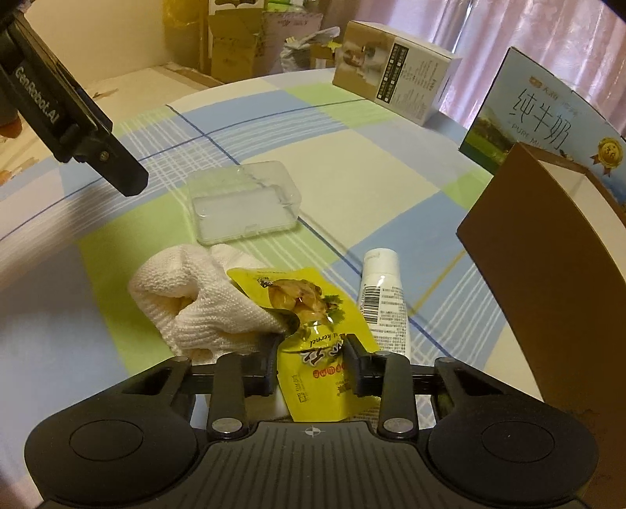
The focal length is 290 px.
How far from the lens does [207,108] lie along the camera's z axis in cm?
31.9

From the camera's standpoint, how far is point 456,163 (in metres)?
0.352

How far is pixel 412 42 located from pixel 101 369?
1.700ft

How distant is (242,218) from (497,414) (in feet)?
0.680

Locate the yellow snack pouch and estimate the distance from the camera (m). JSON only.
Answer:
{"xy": [309, 317], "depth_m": 0.129}

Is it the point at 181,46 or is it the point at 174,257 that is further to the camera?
the point at 181,46

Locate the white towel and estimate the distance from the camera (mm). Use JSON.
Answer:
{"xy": [203, 298], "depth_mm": 114}

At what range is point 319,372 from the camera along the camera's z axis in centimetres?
13.0

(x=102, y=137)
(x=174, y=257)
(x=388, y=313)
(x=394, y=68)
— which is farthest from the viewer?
(x=394, y=68)

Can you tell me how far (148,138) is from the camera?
0.266 metres

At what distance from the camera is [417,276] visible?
0.717 feet

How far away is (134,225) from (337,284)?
0.162 meters

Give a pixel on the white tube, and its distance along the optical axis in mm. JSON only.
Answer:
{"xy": [383, 298], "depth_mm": 179}

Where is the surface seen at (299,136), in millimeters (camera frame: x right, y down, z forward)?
(-16, -152, 307)

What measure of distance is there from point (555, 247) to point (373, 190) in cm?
17.5

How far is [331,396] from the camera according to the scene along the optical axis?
0.417 ft

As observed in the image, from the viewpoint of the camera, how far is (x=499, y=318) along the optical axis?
21.0 centimetres

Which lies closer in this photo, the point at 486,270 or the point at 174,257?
the point at 174,257

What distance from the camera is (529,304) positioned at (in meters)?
0.196

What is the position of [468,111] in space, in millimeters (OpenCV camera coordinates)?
(721, -741, 1072)
